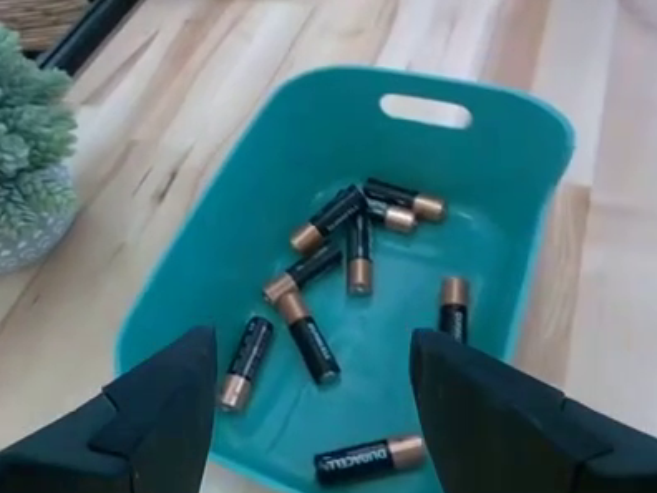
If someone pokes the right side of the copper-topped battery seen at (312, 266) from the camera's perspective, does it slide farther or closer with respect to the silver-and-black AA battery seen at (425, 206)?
farther
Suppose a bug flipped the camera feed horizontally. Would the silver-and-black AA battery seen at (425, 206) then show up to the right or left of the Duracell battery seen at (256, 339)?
left
